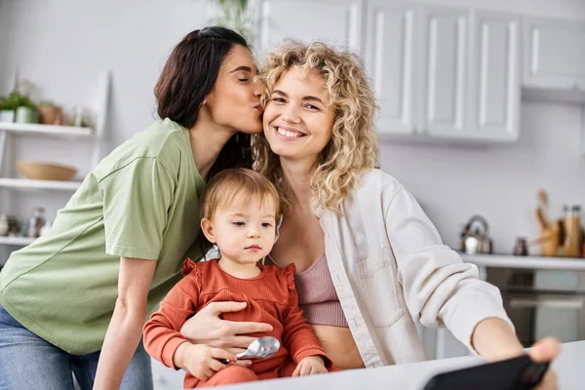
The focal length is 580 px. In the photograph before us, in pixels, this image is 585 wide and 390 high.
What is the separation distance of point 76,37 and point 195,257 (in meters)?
2.67

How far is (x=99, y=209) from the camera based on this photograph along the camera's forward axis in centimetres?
144

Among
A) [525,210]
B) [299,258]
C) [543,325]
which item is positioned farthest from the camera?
[525,210]

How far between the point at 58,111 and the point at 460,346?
2726 millimetres

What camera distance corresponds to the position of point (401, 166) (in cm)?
402

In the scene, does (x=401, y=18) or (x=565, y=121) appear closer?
(x=401, y=18)

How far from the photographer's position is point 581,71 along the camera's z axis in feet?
12.6

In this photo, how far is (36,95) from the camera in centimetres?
365

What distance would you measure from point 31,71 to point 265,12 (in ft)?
5.08

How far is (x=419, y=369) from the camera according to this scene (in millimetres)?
876

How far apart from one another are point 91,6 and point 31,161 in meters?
1.10

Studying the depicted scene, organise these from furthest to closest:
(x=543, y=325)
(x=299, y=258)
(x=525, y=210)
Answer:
1. (x=525, y=210)
2. (x=543, y=325)
3. (x=299, y=258)

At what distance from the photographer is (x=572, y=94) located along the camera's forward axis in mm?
3982

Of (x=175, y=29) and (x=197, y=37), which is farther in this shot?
(x=175, y=29)

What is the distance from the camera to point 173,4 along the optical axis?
3797 millimetres

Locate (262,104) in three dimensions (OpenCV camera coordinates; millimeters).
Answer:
(-81, -247, 1578)

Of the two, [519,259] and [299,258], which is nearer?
[299,258]

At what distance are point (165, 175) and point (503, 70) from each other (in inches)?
119

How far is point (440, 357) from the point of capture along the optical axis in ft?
10.5

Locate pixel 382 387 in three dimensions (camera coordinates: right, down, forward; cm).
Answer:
(12, 25, 75)

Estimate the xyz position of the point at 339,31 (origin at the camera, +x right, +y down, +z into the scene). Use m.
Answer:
(0.29, -0.99, 3.50)

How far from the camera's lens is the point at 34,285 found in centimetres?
147

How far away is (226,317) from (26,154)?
2.87 m
